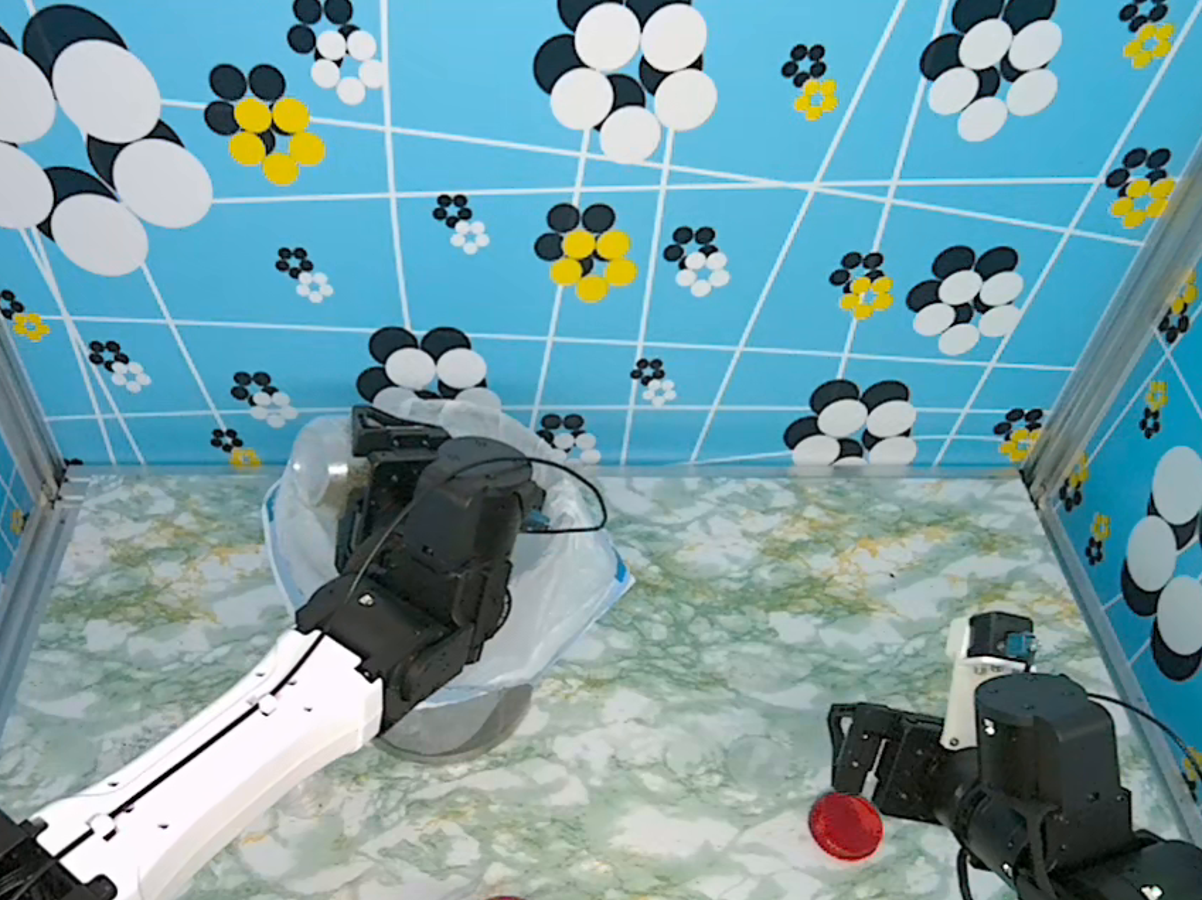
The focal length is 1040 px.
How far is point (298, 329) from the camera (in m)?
1.10
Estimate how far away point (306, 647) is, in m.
0.56
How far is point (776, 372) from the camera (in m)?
1.16
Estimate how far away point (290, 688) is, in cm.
53.7
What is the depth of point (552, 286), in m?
1.09
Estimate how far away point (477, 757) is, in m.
0.99
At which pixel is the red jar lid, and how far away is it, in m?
(850, 828), 0.929 m
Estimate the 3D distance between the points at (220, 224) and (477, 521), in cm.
59.9
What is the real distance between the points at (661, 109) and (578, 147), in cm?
8.1
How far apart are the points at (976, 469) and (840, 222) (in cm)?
39.3
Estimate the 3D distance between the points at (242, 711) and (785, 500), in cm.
85.2
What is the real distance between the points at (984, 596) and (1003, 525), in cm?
11.6
